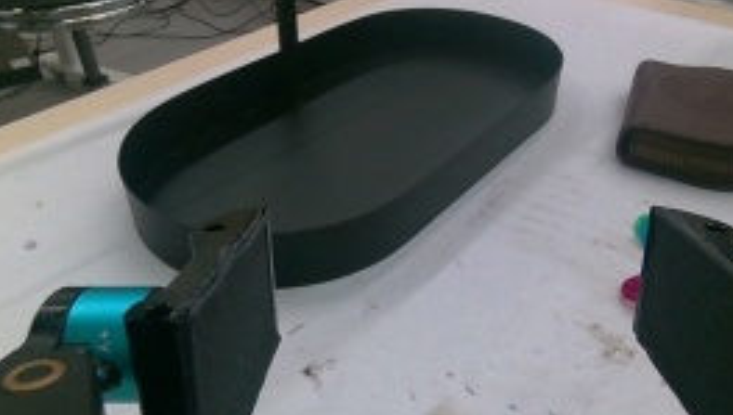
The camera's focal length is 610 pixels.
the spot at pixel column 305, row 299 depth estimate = 25 centimetres.
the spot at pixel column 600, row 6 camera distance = 55 centimetres.
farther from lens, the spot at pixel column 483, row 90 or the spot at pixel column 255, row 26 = The spot at pixel column 255, row 26.
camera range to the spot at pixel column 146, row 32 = 221 centimetres.
